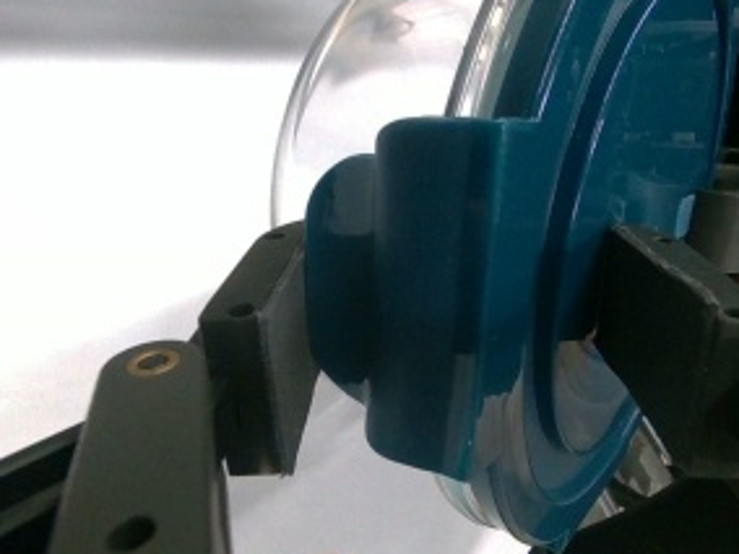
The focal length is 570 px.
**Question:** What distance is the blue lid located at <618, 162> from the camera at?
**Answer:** 10.8 cm

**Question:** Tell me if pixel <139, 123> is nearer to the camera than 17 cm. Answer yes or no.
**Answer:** No

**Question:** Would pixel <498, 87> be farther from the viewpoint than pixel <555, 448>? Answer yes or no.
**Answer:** No

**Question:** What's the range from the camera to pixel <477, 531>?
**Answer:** 23.2 cm

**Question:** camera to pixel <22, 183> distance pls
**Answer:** 17.8 cm

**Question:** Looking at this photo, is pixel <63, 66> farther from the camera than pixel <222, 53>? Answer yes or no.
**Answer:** No

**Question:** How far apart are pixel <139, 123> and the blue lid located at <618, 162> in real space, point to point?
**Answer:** 17.0 cm

